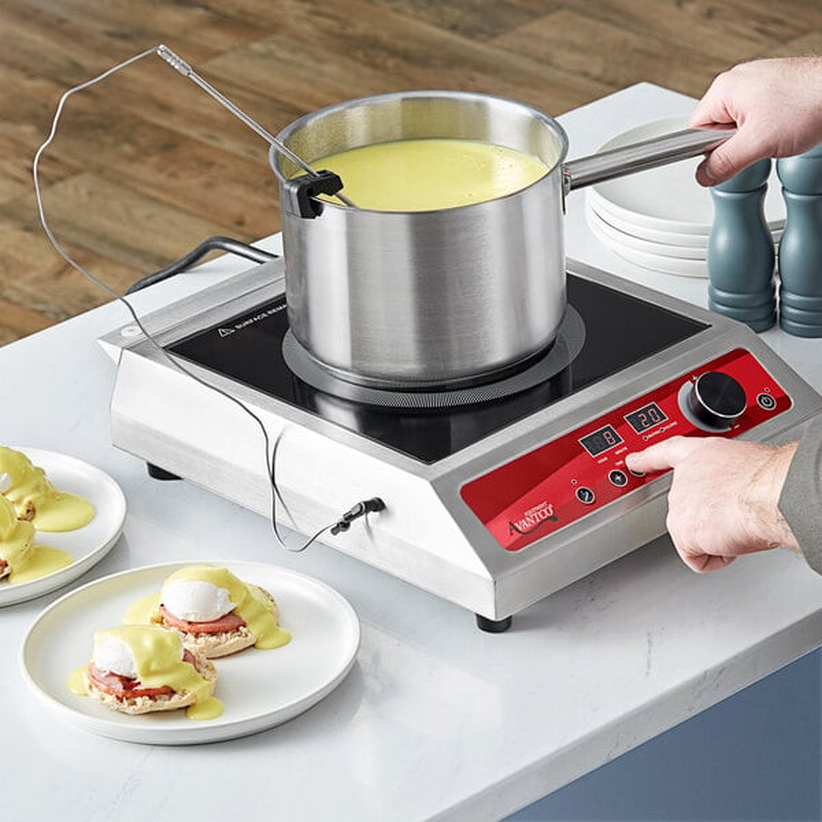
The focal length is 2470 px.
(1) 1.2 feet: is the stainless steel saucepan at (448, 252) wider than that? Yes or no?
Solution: No.
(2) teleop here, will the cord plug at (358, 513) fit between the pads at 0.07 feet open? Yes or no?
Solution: Yes.
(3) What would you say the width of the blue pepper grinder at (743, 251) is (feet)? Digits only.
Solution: 0.2
